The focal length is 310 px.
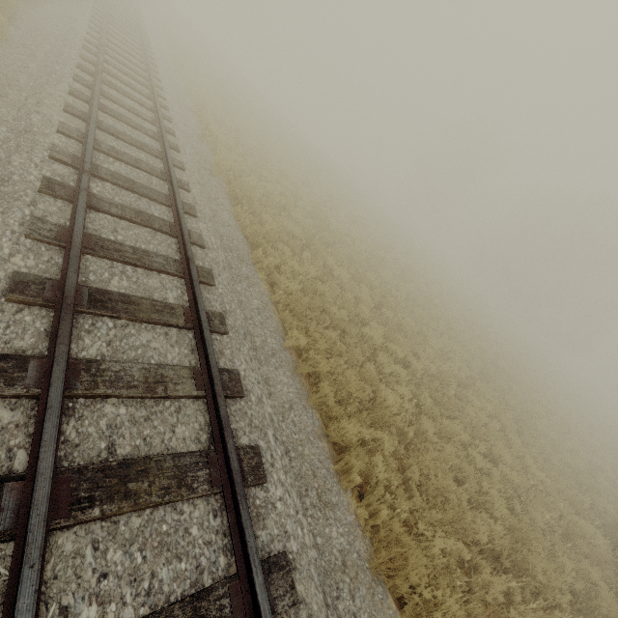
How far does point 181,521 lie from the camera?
2.76 m

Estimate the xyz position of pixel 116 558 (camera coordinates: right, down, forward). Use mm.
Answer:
(-1460, 1892, 2342)

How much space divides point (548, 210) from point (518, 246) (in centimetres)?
740

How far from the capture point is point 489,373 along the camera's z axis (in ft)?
46.3

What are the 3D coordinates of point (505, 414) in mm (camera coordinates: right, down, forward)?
(7318, 3938, 11508)

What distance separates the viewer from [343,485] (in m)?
4.48

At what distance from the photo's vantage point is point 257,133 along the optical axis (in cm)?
1997

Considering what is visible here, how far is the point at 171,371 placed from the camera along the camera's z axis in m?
3.67

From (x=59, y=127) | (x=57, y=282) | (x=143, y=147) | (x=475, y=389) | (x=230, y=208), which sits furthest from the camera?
(x=475, y=389)

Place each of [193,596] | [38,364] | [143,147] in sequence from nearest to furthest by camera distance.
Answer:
1. [193,596]
2. [38,364]
3. [143,147]

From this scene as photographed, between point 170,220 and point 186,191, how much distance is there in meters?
1.66

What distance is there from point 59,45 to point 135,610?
1287cm

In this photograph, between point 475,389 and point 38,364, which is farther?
point 475,389

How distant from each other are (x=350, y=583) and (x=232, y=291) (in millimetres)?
4560

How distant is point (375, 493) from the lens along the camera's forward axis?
486cm

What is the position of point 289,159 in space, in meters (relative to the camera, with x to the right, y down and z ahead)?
(-1.25, -9.41, 19.48)

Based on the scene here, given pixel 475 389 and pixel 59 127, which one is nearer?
pixel 59 127

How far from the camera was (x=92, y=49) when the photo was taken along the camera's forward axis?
31.9ft

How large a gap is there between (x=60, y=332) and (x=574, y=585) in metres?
11.0

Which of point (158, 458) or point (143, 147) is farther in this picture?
point (143, 147)

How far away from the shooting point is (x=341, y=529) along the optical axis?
12.7 ft
